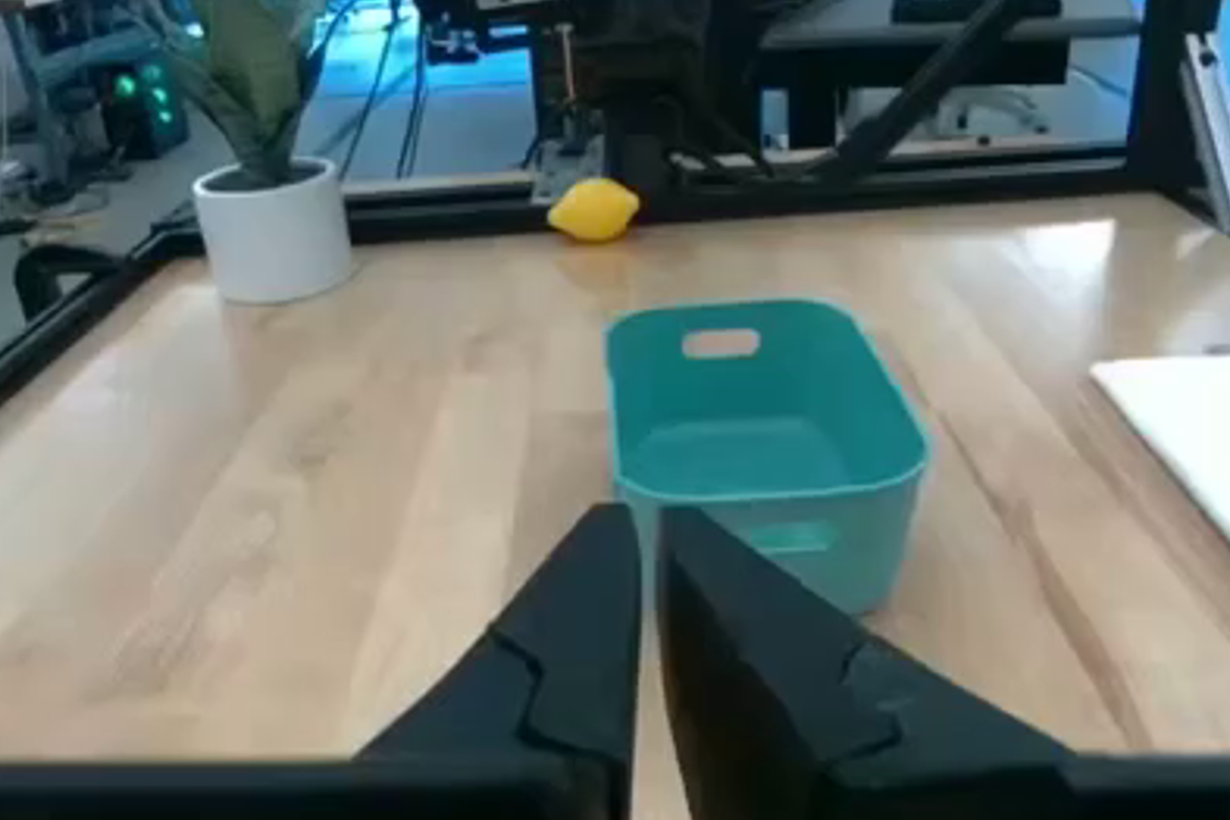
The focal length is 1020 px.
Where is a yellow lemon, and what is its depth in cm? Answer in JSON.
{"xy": [596, 208], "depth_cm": 69.7}
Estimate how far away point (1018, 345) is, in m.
0.507
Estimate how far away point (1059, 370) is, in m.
0.482
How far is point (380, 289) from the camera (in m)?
0.662
